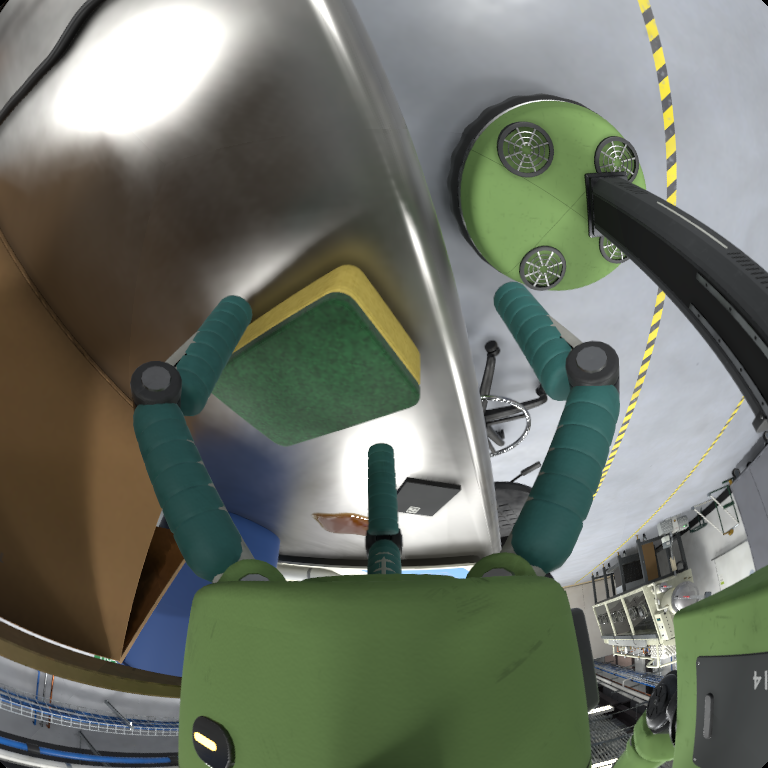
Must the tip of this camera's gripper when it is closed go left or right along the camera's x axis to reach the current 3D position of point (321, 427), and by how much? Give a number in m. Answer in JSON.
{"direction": "left", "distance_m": 0.029}

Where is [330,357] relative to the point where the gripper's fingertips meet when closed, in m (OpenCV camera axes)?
(-0.018, -0.002, -0.001)

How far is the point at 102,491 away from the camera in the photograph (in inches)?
6.92

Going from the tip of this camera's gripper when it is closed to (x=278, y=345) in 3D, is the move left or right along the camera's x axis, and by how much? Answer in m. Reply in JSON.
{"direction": "left", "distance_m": 0.039}

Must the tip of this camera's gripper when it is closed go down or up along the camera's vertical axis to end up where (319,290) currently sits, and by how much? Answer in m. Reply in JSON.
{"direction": "up", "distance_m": 0.028}

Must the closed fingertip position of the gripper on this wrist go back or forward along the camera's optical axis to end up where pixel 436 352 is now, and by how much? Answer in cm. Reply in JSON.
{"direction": "forward", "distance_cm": 3.5}

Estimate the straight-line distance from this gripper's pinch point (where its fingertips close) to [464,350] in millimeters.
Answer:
62

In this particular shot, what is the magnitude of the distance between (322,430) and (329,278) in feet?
0.260

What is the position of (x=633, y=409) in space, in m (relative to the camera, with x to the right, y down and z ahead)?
(1.434, 0.147, 1.479)

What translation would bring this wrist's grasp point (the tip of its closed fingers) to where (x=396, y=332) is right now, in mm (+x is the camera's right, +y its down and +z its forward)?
(9, -14, 12)

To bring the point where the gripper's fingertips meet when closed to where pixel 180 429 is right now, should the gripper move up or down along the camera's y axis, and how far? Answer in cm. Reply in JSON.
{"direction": "down", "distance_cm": 1.9}

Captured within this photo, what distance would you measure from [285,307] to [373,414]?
64 millimetres

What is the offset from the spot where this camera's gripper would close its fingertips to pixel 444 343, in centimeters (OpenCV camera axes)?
(3.4, -1.1, 3.0)

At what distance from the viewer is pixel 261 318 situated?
0.485ft

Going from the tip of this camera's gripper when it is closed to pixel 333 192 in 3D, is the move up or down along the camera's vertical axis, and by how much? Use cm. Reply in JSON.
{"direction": "up", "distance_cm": 6.5}

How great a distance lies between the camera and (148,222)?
0.114 meters

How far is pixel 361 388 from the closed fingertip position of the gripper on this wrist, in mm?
17

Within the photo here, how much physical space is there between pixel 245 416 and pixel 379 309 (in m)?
0.093

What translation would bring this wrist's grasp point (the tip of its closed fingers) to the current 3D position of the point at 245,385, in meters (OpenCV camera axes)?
(-0.063, 0.010, 0.016)

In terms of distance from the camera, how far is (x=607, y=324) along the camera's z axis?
1118 millimetres
